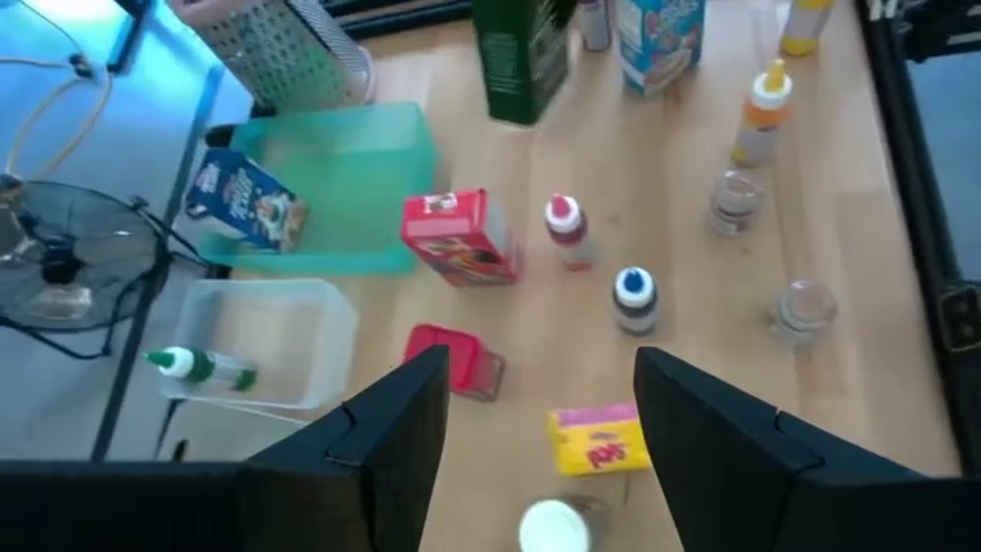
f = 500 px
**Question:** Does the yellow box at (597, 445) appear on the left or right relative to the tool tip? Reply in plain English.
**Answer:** Pretty sure it's right.

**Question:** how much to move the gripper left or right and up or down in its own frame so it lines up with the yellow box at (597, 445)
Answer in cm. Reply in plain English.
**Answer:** You'd move 5.3 centimetres to the right and 14.8 centimetres down.

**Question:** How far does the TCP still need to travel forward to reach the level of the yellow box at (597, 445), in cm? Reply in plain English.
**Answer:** 16.1 centimetres more.

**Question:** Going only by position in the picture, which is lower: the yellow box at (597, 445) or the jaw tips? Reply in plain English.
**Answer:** The yellow box at (597, 445) is lower in the picture.

